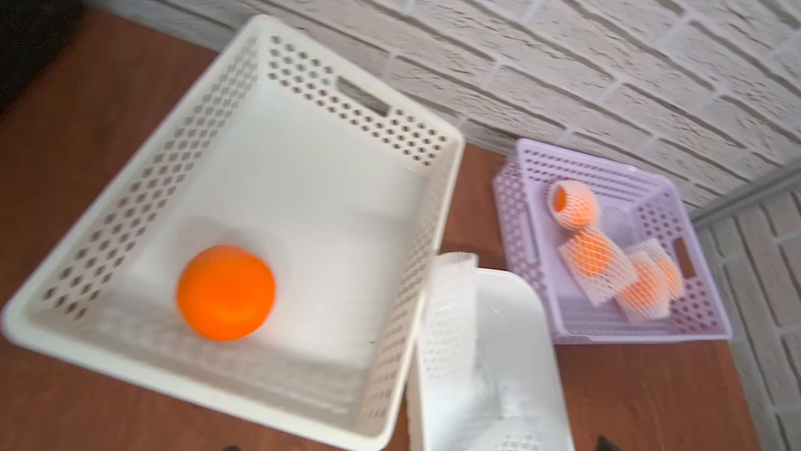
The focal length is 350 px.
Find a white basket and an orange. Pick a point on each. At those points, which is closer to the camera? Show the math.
White basket: pixel (277, 169), depth ≈ 40.4 cm
Orange: pixel (225, 295), depth ≈ 28.7 cm
Comparison: 28.7 < 40.4
Closer: orange
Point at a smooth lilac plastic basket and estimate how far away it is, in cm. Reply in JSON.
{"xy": [643, 210], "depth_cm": 62.5}
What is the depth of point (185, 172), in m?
0.349
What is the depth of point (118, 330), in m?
0.296
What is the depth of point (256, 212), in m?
0.377
